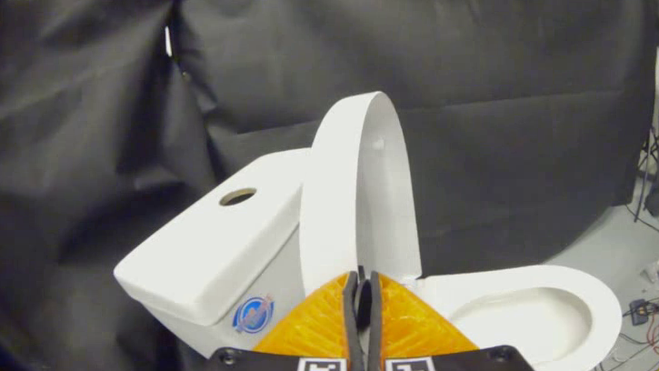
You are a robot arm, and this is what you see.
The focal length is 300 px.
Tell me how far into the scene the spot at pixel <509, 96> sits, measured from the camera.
Its depth is about 569 millimeters.
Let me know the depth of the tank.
224 millimeters, roughly.
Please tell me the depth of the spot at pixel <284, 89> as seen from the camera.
It's roughly 587 millimeters from the lens.
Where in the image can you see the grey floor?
<618, 245>
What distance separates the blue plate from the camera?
I can't answer that: there isn't a blue plate in the photo.
